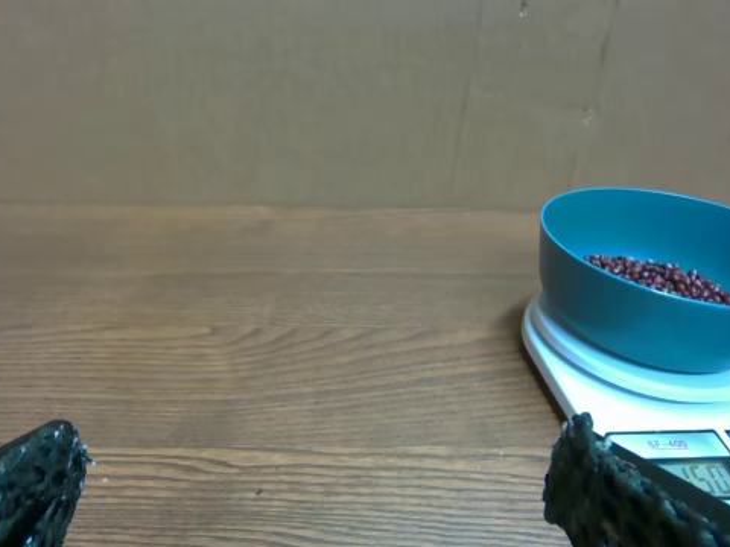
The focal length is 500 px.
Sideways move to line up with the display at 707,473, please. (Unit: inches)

right by 8.2 in

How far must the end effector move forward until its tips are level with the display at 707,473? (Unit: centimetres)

12.0 cm

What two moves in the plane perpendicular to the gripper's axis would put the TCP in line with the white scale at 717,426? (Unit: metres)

right by 0.229 m / down by 0.133 m

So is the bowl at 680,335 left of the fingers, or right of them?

right

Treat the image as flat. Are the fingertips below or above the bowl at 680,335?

below

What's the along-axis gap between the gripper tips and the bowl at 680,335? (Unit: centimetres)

15.6 cm

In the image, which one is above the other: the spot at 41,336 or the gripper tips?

the spot at 41,336

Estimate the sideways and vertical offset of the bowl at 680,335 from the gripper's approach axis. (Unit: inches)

right by 7.7 in / down by 3.0 in

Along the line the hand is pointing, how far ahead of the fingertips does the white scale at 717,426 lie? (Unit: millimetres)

148 mm

